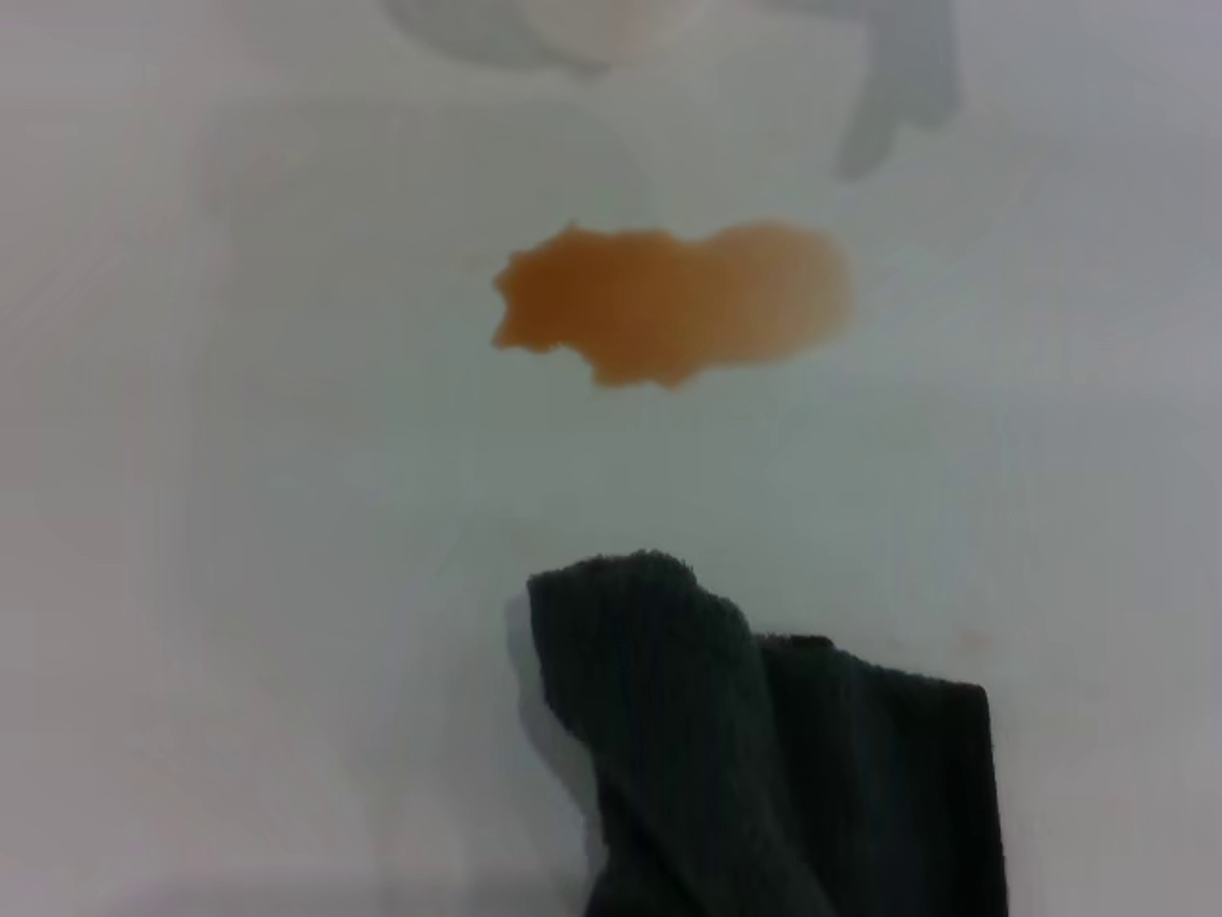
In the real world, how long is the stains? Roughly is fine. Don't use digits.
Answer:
eight centimetres
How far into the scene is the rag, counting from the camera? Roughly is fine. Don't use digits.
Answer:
twenty centimetres
